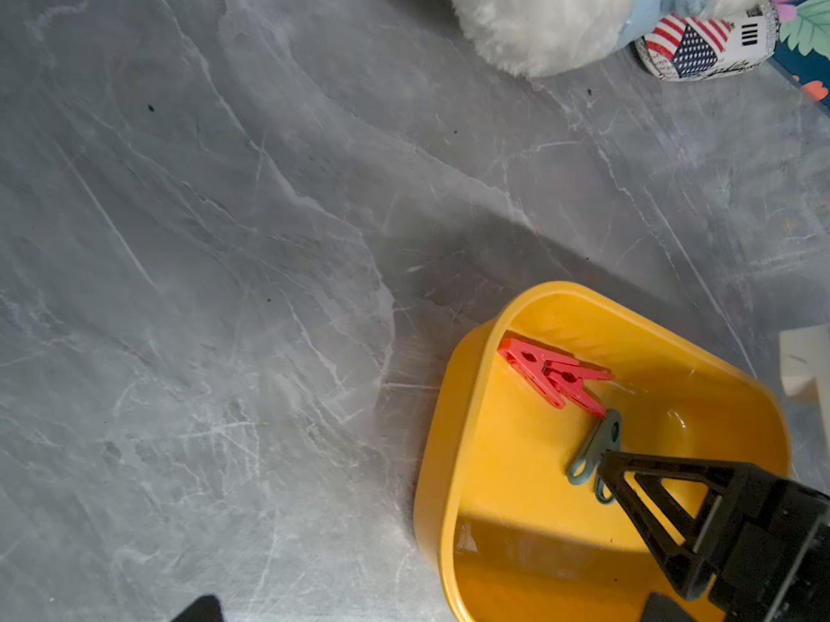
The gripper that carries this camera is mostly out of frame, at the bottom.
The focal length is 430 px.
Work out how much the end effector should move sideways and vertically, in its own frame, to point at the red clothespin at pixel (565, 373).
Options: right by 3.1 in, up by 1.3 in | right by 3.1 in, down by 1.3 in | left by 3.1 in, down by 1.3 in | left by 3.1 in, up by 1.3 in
right by 3.1 in, down by 1.3 in

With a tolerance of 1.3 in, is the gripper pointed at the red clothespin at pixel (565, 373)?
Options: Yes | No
No

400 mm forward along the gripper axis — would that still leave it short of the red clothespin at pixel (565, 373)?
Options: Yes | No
No

